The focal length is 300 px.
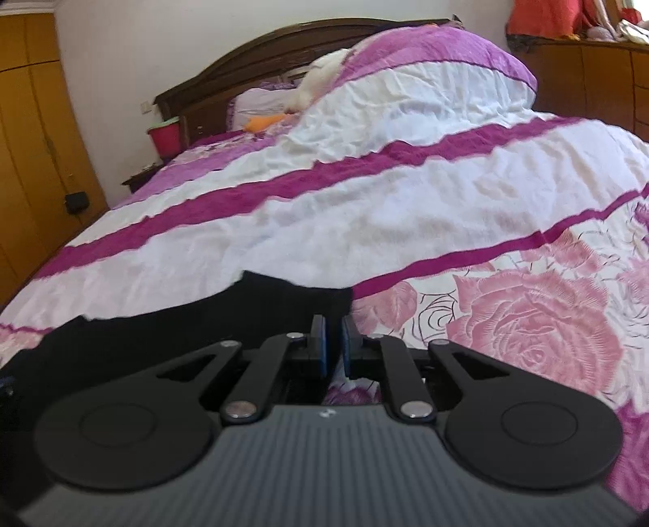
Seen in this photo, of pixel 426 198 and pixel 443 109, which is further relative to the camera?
pixel 443 109

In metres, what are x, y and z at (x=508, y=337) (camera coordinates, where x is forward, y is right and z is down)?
(0.148, 0.104, 0.051)

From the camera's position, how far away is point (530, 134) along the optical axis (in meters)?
0.40

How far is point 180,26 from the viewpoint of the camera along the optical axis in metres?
1.50

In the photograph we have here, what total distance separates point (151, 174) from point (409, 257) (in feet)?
6.48

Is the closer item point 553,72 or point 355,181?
point 355,181

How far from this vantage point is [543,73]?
1.27 meters

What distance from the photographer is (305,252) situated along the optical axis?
0.933ft

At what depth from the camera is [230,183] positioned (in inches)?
24.23

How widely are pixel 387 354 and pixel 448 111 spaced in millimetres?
674

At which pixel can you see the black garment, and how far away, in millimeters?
(194, 324), 230 millimeters

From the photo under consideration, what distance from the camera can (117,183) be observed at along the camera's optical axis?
2094mm

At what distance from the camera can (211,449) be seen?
4.3 centimetres

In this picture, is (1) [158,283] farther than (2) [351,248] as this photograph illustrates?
Yes

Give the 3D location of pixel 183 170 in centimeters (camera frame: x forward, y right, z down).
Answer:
(114.5, -62.0, -34.2)

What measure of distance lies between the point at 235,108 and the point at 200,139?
1.091ft

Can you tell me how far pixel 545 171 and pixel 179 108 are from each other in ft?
7.24

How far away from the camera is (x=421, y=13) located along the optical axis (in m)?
1.48
